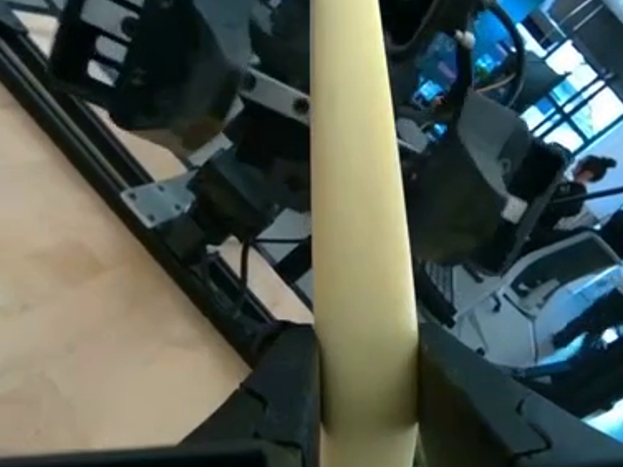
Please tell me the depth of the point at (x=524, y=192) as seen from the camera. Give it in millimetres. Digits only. 220
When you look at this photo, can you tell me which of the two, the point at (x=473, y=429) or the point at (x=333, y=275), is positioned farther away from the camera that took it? point at (x=333, y=275)
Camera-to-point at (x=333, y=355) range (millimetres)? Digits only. 98
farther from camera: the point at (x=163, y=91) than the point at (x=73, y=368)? No.
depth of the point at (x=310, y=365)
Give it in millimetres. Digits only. 85
